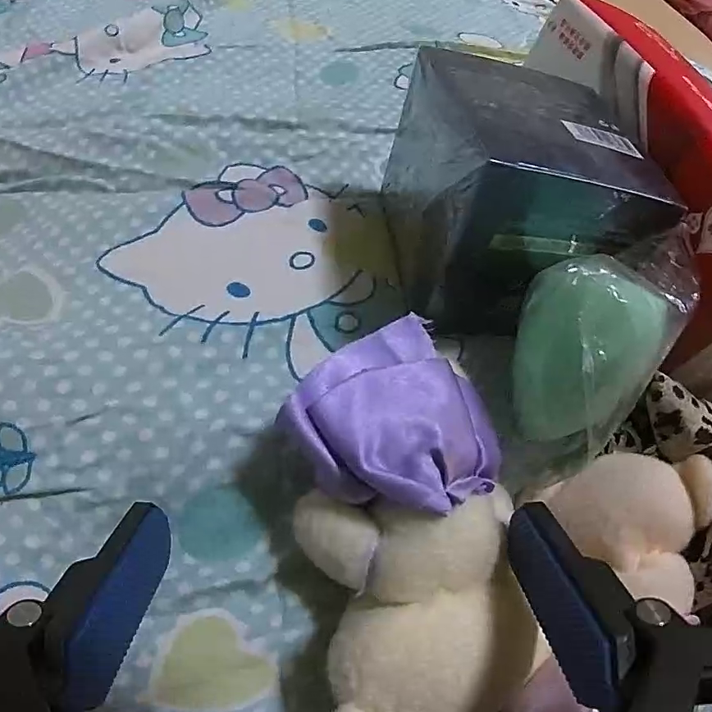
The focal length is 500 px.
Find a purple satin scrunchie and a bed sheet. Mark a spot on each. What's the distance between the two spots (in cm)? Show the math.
Purple satin scrunchie: pixel (386, 420), depth ≈ 10.2 cm
Bed sheet: pixel (35, 212), depth ≈ 14.1 cm
Difference across the image ≈ 12.9 cm
Depth difference = 14.1 − 10.2 = 3.9 cm
Distance = √(difference across the image² + depth difference²) = √(12.9² + 3.9²) = 13.5 cm
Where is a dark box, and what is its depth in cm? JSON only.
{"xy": [509, 175], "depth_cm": 11.2}
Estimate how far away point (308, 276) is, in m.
0.159
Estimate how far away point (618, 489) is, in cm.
11.9
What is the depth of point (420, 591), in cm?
9.5
